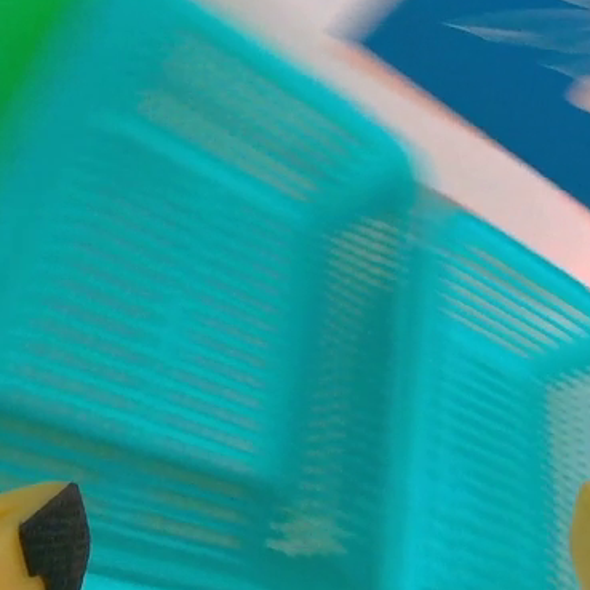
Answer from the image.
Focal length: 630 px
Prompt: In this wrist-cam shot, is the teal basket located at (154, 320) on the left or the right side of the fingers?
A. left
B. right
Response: A.

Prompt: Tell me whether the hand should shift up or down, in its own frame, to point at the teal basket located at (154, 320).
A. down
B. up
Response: A.

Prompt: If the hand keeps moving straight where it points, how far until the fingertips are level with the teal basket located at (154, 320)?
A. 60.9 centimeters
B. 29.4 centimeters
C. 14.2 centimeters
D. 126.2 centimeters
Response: B.

